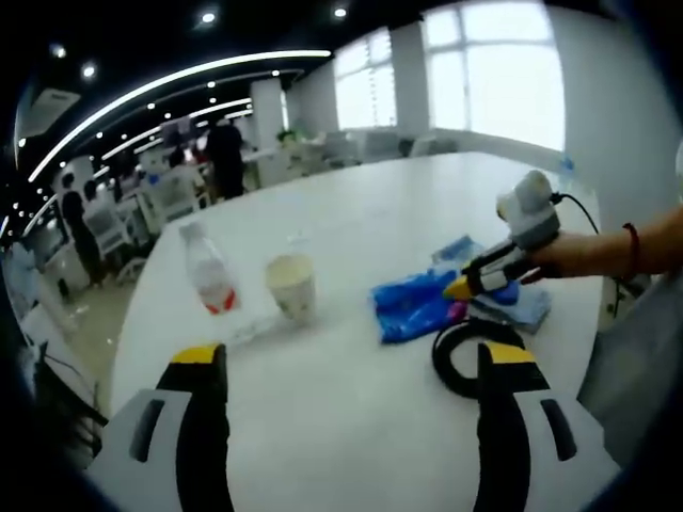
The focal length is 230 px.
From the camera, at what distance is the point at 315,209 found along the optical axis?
2.178 feet

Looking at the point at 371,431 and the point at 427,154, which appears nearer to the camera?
the point at 371,431

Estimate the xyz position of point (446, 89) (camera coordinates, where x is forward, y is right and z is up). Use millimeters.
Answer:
(2055, 1164, 1959)

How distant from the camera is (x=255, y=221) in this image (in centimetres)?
63.7

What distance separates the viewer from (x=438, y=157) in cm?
139.1

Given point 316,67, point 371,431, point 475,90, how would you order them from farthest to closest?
point 316,67 → point 475,90 → point 371,431

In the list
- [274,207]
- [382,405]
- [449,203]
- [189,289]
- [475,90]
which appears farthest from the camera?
[475,90]

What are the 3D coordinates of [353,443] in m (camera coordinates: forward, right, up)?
(0.154, 0.003, -0.179)

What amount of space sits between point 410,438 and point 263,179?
3121mm

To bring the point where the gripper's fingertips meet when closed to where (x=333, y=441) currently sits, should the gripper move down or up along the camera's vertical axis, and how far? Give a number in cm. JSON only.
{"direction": "down", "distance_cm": 12.9}

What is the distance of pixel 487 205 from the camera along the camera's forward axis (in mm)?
603

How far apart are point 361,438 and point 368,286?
0.748 ft

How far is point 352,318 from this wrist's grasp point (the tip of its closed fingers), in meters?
0.177

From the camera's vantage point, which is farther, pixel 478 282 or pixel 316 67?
pixel 316 67

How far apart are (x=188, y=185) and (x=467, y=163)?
2.447 meters

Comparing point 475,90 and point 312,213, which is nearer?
point 312,213

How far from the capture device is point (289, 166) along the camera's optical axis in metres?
2.973

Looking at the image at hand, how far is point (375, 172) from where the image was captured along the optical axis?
3.382 ft

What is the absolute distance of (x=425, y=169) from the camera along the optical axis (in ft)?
3.440

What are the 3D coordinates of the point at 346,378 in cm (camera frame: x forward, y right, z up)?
(22.0, -0.5, -14.0)

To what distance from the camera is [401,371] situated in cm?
22.0

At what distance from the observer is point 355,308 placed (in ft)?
1.024

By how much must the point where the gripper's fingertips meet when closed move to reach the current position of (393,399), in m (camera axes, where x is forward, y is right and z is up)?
(0.068, 0.046, -0.102)

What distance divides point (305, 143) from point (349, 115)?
143.6cm

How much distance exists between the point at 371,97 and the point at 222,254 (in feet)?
12.353

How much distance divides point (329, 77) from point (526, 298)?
205.65 inches

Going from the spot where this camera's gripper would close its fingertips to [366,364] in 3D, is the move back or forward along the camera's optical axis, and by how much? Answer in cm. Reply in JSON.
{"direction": "forward", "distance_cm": 10.9}
